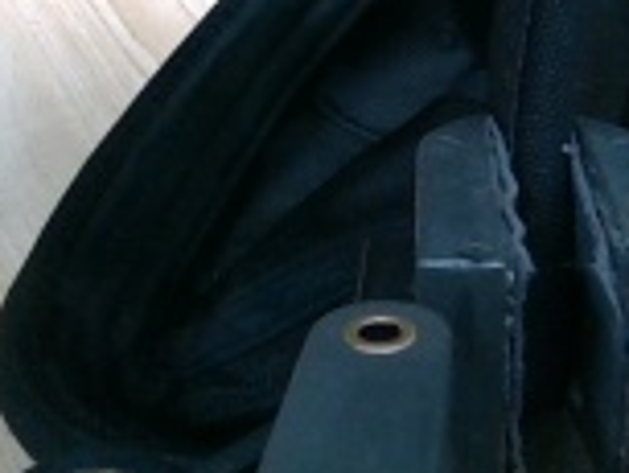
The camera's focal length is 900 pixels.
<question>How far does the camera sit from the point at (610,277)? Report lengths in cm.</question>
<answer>7.7 centimeters.</answer>
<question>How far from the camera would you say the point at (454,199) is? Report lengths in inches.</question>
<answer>3.4 inches.</answer>
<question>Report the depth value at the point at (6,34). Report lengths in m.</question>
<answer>0.284 meters.</answer>
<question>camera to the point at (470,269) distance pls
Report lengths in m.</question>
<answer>0.075 meters.</answer>
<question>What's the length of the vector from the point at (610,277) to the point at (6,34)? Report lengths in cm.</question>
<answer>24.8 centimeters.</answer>
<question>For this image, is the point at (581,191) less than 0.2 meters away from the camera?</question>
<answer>Yes.</answer>
